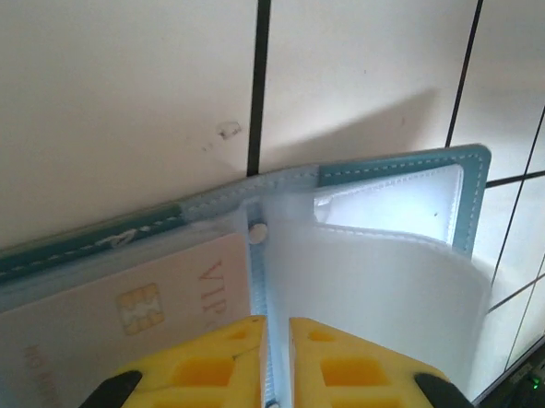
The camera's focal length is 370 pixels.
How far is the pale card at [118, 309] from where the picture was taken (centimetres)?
Approximately 7.9 centimetres.
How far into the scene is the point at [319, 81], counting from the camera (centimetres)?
10.4 centimetres or so.
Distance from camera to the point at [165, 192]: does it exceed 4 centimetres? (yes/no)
yes
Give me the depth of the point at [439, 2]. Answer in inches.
The camera is 4.9 inches from the point at [439, 2].
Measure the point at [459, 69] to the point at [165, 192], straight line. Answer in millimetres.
roughly 126 millimetres
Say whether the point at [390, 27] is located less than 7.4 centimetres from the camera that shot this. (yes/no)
no
